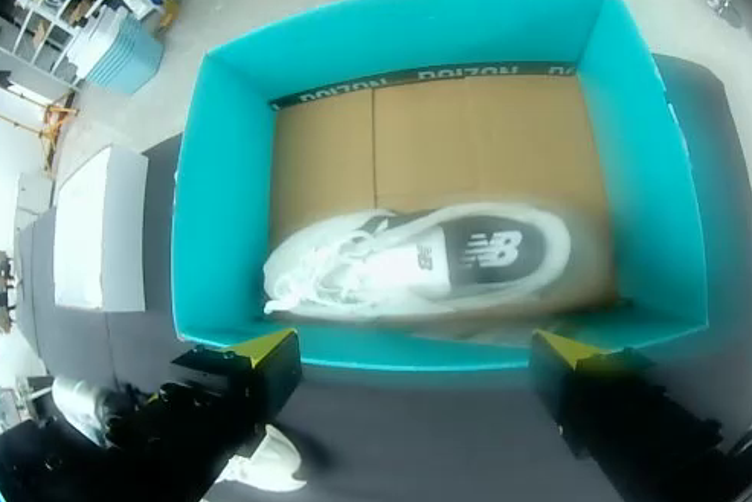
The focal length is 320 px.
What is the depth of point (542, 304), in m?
0.301
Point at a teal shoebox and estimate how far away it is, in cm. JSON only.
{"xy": [481, 23], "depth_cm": 25.9}
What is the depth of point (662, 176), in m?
0.192
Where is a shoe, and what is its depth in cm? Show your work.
Position in the image: (369, 264)
Edge pixels: (415, 212), (422, 317)
Size in pixels = sqrt((422 - 415)^2 + (317 - 212)^2) = 105 px
Physical size ≈ 8.1 cm
Depth = focal length * physical size / size in pixels = 320 * 8.1 / 105 = 24.7 cm
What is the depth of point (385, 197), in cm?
34.6
